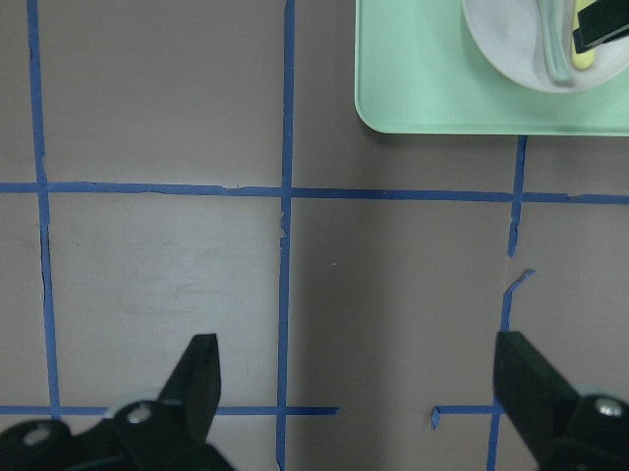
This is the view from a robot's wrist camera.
The side-to-side move that centers the gripper on the plate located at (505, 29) is 15.6 cm right.
The gripper's remaining advance to be level with the plate is 32.4 cm.
To be aimed dead at the plate, I should move in my camera view up.
